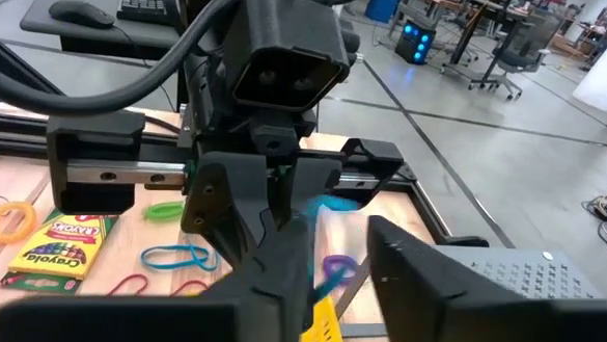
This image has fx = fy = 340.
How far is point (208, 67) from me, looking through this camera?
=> Maybe 19.3 centimetres.
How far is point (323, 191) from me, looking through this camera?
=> Maybe 17.2 centimetres.
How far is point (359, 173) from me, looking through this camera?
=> Maybe 21.3 centimetres.
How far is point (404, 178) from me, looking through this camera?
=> Maybe 65.6 centimetres.
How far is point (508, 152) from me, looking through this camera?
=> Maybe 315.0 centimetres.
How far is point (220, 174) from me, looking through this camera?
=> Maybe 14.8 centimetres.
